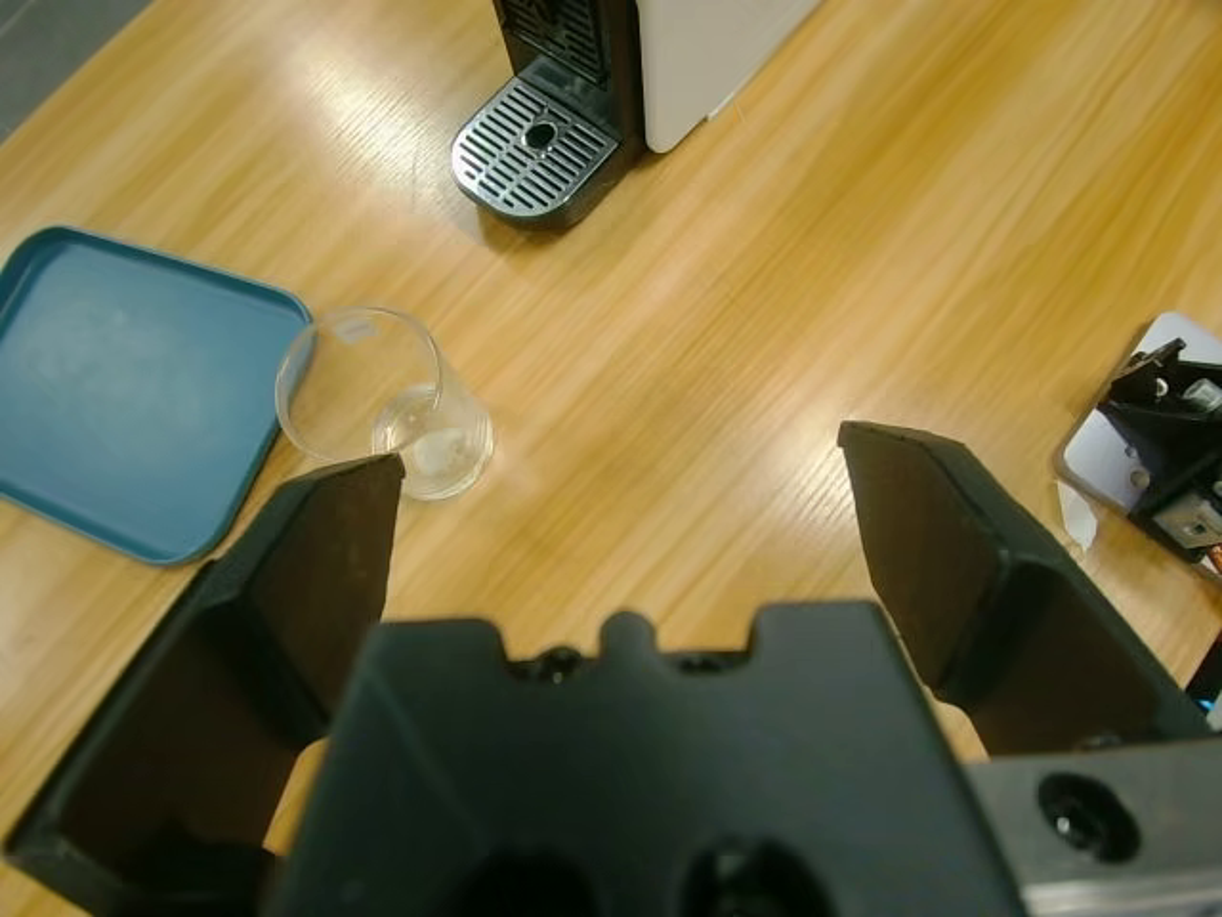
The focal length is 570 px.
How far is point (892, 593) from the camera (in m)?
0.102
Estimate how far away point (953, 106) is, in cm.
33.8
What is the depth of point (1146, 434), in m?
0.271
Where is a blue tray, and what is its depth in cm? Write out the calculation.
Position in the image: (134, 383)
Endpoints: (86, 533), (168, 256)
Span in pixels = √((168 - 86)² + (533 - 256)²) = 289 px
True span ≈ 17.5 cm
Distance from the camera = focal length · true span / span in pixels = 570 · 17.5 / 289 = 34.5 cm
